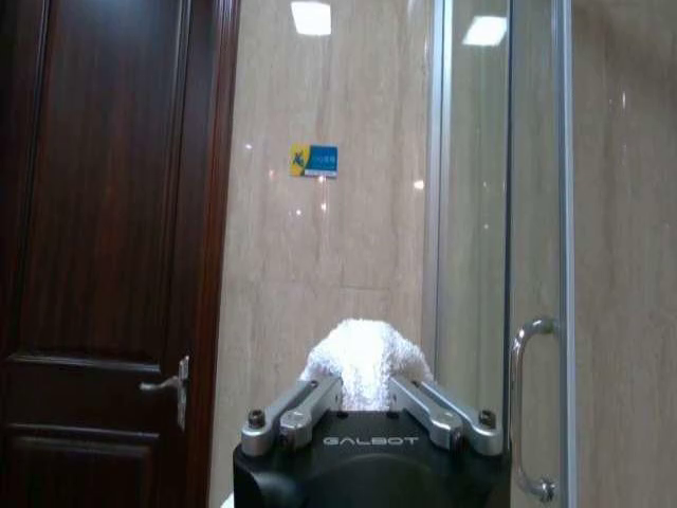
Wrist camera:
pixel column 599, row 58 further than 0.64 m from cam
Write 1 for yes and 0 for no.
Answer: 1
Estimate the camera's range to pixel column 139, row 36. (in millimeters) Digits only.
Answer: 997
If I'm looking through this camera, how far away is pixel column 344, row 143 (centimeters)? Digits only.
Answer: 87.4
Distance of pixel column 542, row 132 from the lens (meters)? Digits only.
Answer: 0.432
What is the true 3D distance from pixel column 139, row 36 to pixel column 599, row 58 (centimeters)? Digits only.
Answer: 126.1
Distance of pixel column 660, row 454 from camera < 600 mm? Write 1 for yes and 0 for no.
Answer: 0
